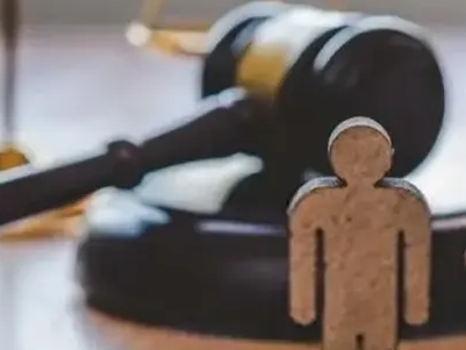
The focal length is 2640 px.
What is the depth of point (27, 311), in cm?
58.0
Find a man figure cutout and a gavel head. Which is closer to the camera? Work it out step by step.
Man figure cutout: at (359, 280), depth ≈ 46.5 cm
Gavel head: at (329, 79), depth ≈ 57.2 cm
Depths: 46.5 < 57.2
Closer: man figure cutout
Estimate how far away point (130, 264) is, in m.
0.569
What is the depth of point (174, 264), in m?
0.561
